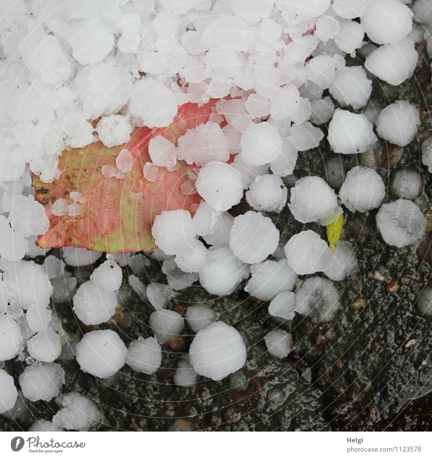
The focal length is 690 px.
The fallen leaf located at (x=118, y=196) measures 26 millimeters across.
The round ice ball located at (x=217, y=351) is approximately 12 millimeters in width.
